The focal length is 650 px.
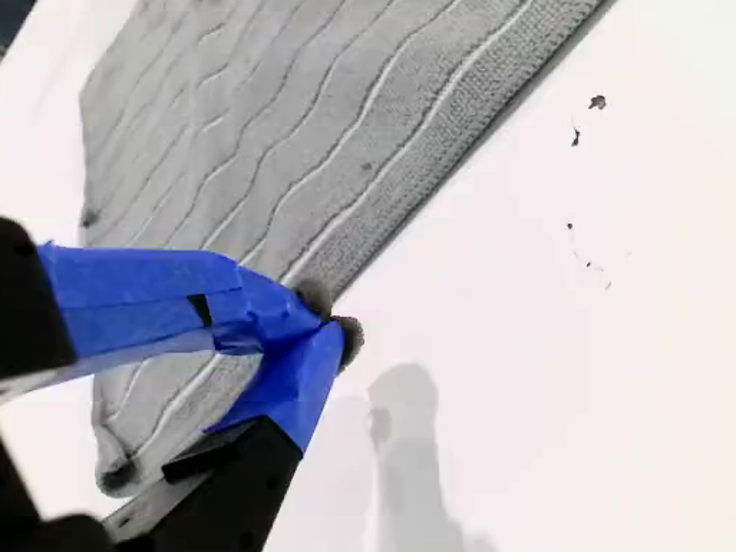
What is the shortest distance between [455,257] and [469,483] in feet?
0.169

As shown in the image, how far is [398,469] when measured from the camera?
0.491 ft

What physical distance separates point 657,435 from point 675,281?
0.092 feet

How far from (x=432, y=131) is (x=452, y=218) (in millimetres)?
24

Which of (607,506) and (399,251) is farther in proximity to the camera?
(399,251)

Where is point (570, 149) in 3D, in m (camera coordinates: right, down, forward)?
(0.045, -0.028, 0.141)

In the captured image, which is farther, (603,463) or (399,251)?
(399,251)

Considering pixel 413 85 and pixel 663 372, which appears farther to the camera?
pixel 413 85

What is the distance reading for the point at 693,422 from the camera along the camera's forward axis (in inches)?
4.36

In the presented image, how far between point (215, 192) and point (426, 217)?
9.0 centimetres

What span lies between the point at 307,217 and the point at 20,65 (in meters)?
0.395

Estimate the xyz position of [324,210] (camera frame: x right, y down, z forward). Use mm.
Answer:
(-12, -19, 181)

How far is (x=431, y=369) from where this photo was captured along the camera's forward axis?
0.496 ft

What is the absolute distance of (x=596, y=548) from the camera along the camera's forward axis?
0.116 metres

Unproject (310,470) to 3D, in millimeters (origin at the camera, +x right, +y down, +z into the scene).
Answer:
(-15, 50, 168)

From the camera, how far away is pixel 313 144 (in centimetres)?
19.1

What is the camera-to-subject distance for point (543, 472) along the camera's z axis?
126 mm

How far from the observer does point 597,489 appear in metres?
0.119

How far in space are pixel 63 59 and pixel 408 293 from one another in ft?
1.137

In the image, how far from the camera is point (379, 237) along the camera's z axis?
0.558ft

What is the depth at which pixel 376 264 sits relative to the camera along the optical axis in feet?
0.565
